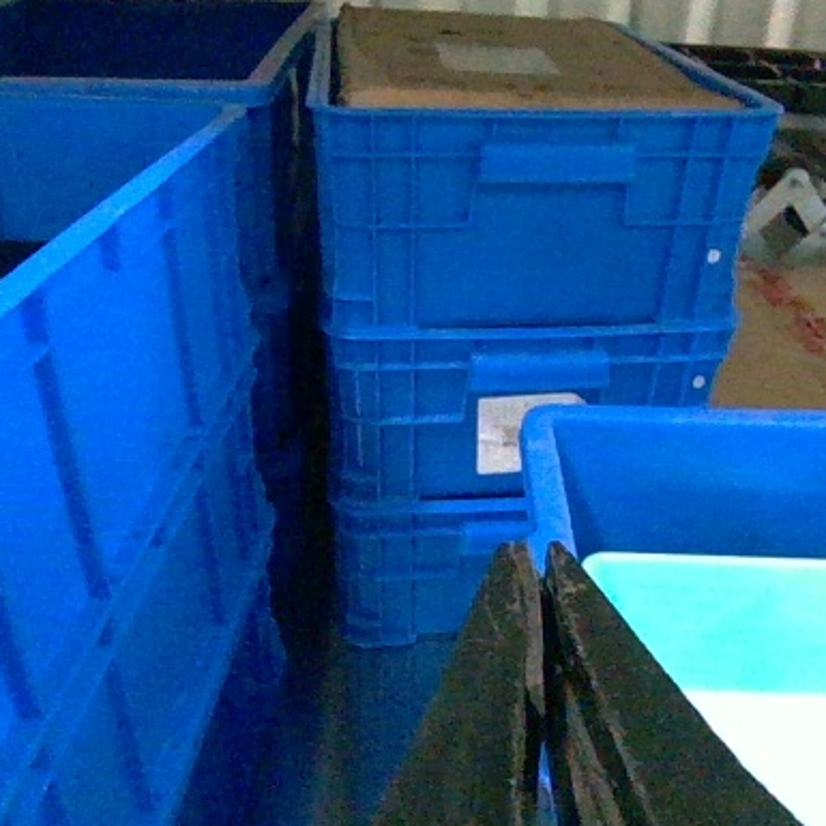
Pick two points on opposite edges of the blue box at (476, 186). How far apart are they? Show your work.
True size ≈ 29.7 cm
Endpoints: (320, 178), (746, 200)
Apparent size = √((746 − 320)² + (200 − 178)²) = 427 px
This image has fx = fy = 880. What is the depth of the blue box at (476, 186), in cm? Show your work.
Depth = focal length × true size ÷ apparent size = 880 × 29.7 ÷ 427 = 61.2 cm
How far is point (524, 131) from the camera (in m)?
0.564
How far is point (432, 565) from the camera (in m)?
0.741
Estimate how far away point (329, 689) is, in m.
0.752
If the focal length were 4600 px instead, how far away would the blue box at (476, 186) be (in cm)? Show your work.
Depth = focal length × true size ÷ apparent size = 4600 × 29.7 ÷ 427 = 320.0 cm
